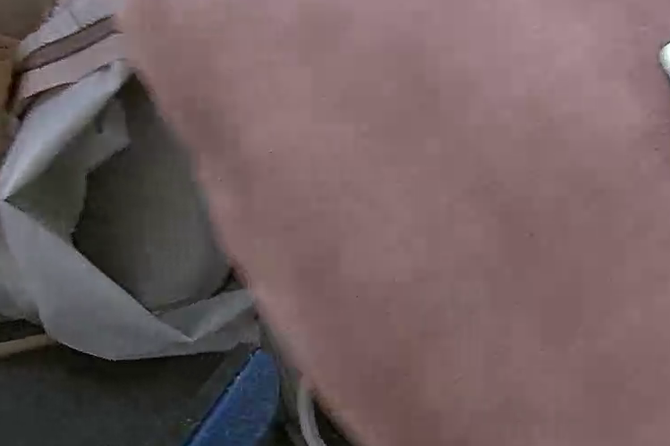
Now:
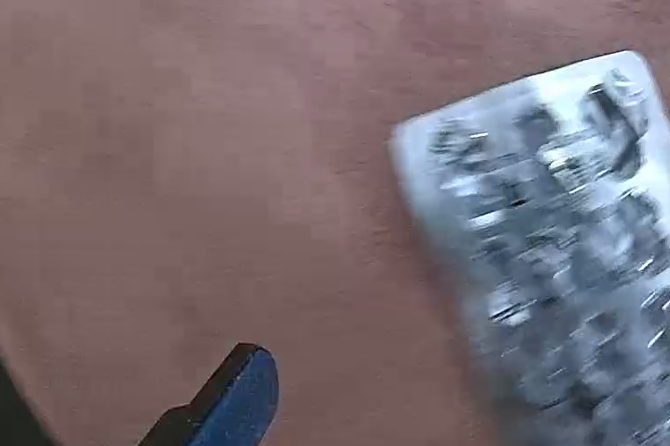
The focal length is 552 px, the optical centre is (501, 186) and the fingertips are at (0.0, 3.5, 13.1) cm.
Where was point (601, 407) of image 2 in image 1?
out of view
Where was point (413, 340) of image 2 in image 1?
out of view
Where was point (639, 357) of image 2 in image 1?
out of view
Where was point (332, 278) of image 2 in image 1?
[635, 162]
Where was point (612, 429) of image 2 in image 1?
out of view
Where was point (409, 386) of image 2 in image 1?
out of view
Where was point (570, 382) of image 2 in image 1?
out of view
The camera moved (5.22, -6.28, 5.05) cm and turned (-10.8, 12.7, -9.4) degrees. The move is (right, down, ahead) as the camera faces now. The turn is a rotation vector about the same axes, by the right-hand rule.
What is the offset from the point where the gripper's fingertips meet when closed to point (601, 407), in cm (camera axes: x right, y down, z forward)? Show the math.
In image 1: out of view, so can't triangulate
Depth ≈ 14.2 cm
Right of the camera ≈ 2.8 cm
Down from the camera ≈ 6.1 cm
Offset = (right, down, depth) - fingertips = (2.8, 6.1, 14.2) - (0.0, 3.5, 13.1) = (2.8, 2.6, 1.1) cm
Between the fingers? no
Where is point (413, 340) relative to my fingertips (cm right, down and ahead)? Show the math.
In image 1: out of view, so can't triangulate
Depth ≈ 14.1 cm
Right of the camera ≈ -2.3 cm
Down from the camera ≈ 4.1 cm
Offset = (right, down, depth) - fingertips = (-2.3, 4.1, 14.1) - (0.0, 3.5, 13.1) = (-2.3, 0.6, 1.0) cm
Between the fingers? maybe
